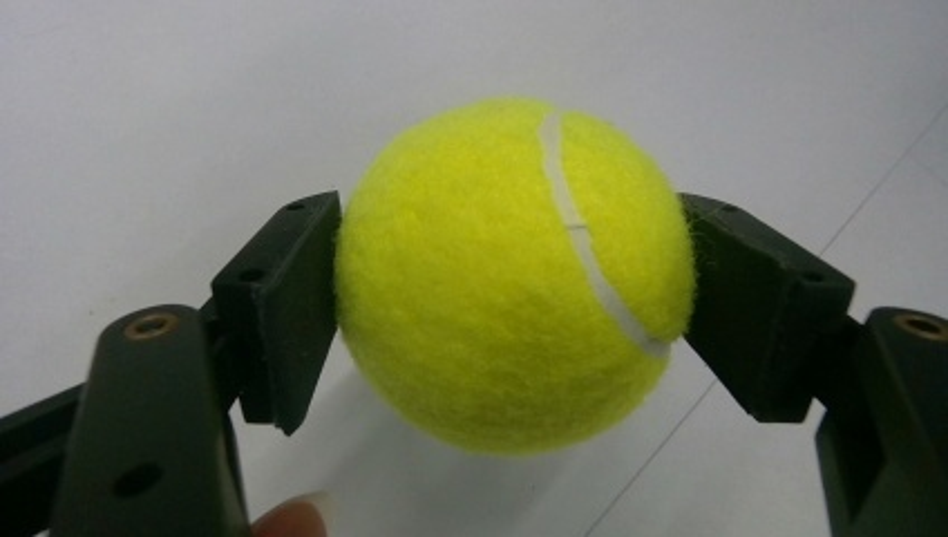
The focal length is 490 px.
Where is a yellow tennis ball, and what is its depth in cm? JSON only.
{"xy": [515, 271], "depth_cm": 6.0}
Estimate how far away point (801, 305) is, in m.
0.07
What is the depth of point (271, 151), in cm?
17.5
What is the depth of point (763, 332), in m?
0.08
